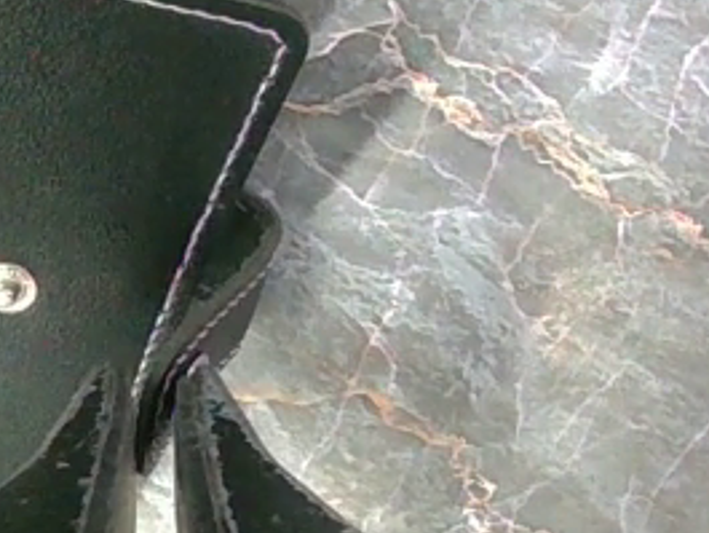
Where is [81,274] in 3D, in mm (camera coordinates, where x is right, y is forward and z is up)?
(-37, 151, -1)

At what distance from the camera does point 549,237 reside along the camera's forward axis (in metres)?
0.18

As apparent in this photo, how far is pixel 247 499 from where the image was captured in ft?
0.32

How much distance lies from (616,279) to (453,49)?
41 millimetres

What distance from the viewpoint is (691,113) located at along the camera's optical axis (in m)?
0.17

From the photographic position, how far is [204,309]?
0.16 meters

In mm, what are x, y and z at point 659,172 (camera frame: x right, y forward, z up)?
(43, 175, 13)

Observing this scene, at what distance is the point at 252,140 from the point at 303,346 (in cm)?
4.9

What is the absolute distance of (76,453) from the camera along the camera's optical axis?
0.11 meters

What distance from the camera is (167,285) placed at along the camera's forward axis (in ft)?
0.51

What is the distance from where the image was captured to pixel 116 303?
0.16 meters

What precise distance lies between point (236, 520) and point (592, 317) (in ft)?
0.32

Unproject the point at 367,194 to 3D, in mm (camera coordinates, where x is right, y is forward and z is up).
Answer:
(1, 178, 11)

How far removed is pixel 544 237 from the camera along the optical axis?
0.18 metres

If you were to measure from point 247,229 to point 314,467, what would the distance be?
44 mm

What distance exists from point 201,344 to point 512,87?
0.06m

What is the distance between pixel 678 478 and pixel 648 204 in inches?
1.64

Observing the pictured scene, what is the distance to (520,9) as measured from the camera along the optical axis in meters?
0.17
